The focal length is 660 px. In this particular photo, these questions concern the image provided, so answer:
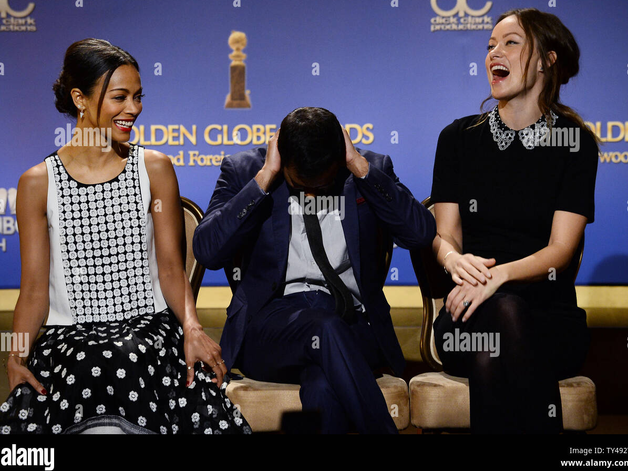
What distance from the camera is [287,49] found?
11.5ft

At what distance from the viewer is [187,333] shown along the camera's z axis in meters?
2.10

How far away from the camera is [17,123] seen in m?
3.55

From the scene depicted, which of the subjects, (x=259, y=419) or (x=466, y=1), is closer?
(x=259, y=419)

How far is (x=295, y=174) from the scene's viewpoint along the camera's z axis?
6.91 ft

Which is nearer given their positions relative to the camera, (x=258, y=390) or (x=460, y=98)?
(x=258, y=390)

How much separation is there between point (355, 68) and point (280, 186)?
1424mm

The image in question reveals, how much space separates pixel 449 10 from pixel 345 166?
5.40ft

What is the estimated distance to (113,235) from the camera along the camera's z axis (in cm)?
213

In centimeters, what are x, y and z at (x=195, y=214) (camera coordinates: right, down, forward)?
(-46, -8, 259)

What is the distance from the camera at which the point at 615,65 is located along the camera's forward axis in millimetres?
3423

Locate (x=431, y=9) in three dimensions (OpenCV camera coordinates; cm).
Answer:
(61, -118, 346)

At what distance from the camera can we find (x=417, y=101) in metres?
3.49

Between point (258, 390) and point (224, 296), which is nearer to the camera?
point (258, 390)

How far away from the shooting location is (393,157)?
11.5 feet

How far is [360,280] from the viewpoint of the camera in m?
2.24

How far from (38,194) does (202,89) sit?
1600mm

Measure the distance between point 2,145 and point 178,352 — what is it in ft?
6.89

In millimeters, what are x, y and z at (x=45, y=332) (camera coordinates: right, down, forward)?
(-840, 304, 2083)

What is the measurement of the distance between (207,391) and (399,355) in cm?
70

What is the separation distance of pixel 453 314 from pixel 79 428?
3.81 feet
